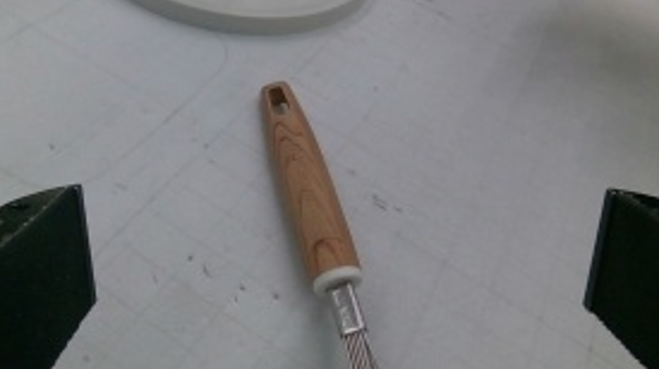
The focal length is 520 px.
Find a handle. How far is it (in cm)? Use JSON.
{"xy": [307, 190], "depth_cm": 22.6}
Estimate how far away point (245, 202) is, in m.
0.239
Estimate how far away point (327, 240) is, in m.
0.208
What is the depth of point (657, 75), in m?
0.384
